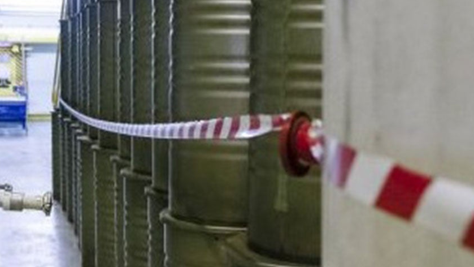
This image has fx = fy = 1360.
Operator: In terms of distance to the camera, which is greater: the red and white barrier tape at pixel (x=191, y=125) or the metal barrel at pixel (x=285, y=81)?
Robot: red and white barrier tape
Operator: Estimate, in the real 3D scene, the distance from the red and white barrier tape at pixel (x=191, y=125) to the metal barrel at pixel (x=285, y=81). Report lengths in meters.
Robot: 0.69
